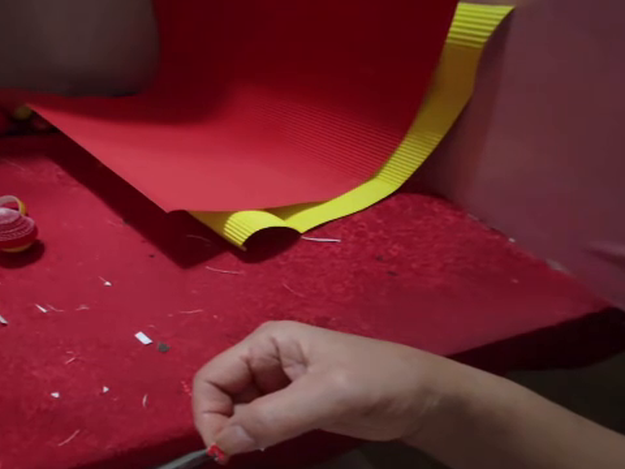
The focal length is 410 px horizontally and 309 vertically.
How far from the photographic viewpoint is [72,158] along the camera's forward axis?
415 millimetres

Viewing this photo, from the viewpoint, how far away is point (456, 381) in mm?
176

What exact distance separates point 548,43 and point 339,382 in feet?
0.974

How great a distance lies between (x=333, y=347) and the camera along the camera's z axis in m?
0.169

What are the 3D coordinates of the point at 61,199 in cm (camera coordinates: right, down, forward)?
(-23.4, -5.1, 36.1)

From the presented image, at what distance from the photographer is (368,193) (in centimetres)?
39.7

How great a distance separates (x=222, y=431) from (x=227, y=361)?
3.7 centimetres

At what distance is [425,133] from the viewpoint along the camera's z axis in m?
0.389

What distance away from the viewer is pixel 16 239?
27.6 centimetres

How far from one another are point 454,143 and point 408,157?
32 mm

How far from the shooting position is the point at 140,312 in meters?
0.260

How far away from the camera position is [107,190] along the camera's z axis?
37.7 centimetres

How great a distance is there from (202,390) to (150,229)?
8.77 inches

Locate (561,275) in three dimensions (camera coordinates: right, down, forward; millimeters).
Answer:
(157, 42, 343)

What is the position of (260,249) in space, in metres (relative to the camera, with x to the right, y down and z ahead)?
(-0.040, 0.015, 0.332)

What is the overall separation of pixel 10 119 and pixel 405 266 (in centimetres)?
48.3

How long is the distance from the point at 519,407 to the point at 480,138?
0.259 metres

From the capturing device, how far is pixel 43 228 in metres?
0.326
